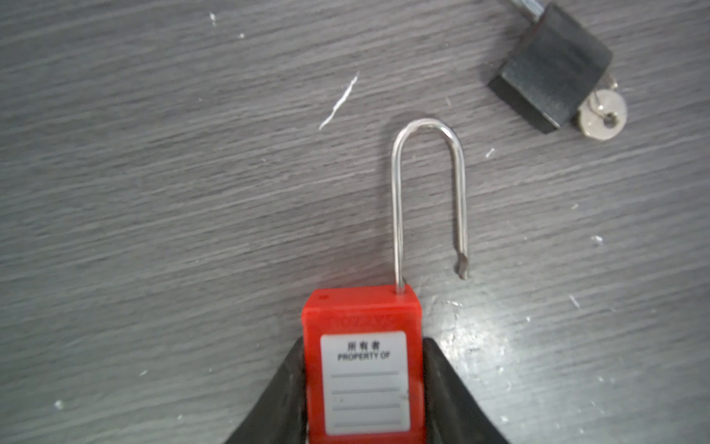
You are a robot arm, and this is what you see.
### How far into the scene is the point at (293, 260), counting from the camera?
[A] 0.098 m
[B] 0.069 m
[C] 0.048 m
A

### I want to know how far the point at (193, 386) is from the camera.
[A] 0.368 m
[B] 0.052 m
[C] 0.100 m
[D] 0.192 m
C

### Looking at this photo, what's the depth of the point at (486, 157)?
[A] 0.161 m
[B] 0.097 m
B

